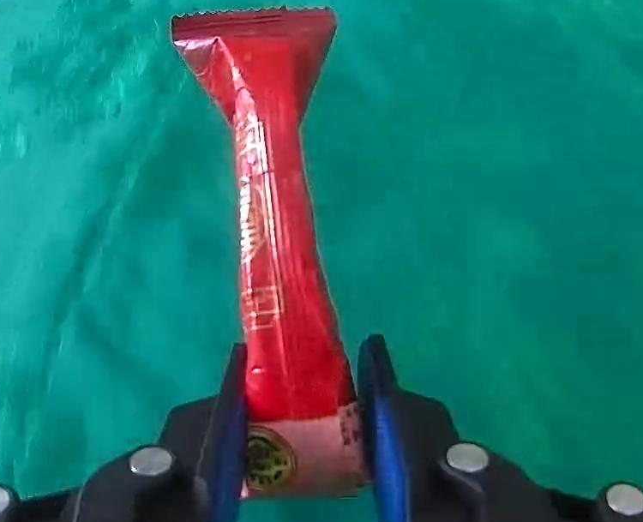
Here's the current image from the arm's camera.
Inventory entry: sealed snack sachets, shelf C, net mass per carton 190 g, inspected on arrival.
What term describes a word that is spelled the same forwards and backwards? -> A palindrome
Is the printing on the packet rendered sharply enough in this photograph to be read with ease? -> No, the image is soft and the printing is not clearly legible.
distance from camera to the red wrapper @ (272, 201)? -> 4.7 inches
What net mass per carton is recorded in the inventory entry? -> 190 g
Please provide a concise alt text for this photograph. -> A shiny red packet is positioned between two dark gripper fingers above a green surface.
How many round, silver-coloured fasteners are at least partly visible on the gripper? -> Four
